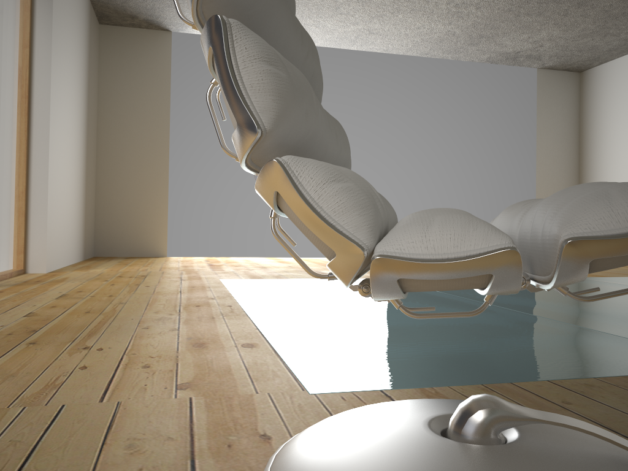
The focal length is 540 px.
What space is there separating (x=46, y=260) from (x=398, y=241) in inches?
145

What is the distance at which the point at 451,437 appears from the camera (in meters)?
0.70

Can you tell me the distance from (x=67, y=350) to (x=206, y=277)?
213 cm

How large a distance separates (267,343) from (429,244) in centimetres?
114

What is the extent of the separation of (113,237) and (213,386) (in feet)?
16.4

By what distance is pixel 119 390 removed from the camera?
107 cm

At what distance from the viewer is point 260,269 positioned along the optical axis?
4301 millimetres

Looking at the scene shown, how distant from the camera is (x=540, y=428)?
728mm

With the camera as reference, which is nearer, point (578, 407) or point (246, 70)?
point (246, 70)

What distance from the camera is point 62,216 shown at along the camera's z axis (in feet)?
13.5

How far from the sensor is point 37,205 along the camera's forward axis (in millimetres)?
3633

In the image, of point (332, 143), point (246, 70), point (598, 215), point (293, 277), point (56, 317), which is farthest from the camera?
point (293, 277)

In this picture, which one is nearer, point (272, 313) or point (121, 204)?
point (272, 313)

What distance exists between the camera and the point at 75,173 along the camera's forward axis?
181 inches

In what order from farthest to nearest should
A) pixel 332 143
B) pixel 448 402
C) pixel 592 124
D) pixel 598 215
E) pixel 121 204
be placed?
pixel 592 124 → pixel 121 204 → pixel 448 402 → pixel 332 143 → pixel 598 215

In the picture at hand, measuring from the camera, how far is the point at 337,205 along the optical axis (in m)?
0.48

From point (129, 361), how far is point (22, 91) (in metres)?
2.92

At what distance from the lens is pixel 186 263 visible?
4886 millimetres

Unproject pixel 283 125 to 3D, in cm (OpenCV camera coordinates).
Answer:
(-3, -9, 51)

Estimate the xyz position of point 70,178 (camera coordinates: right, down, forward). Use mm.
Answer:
(-1964, -326, 4381)

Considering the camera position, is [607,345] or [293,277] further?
[293,277]

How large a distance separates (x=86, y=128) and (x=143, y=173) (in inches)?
34.7

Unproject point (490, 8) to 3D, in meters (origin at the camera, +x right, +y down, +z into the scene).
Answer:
(1.68, -2.00, 5.17)
